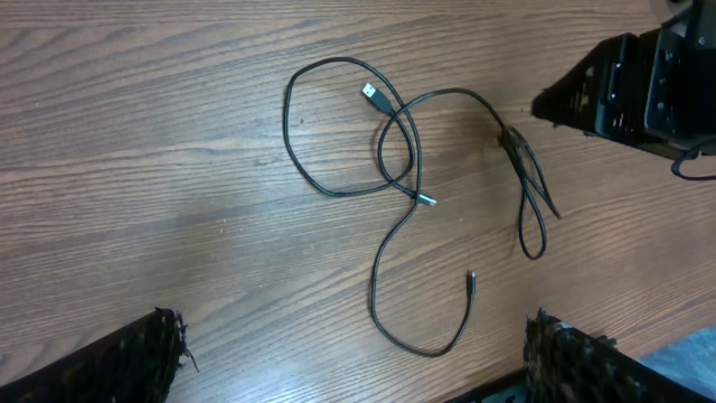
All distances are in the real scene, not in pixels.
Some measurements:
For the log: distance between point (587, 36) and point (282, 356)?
614 mm.
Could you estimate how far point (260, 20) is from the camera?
392 mm.
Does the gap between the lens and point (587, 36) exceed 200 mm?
Yes.
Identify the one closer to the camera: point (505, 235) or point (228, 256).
Point (228, 256).
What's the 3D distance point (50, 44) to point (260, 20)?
195 mm.
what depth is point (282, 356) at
403 mm.
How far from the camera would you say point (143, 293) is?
360 mm.
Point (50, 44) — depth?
334 mm.
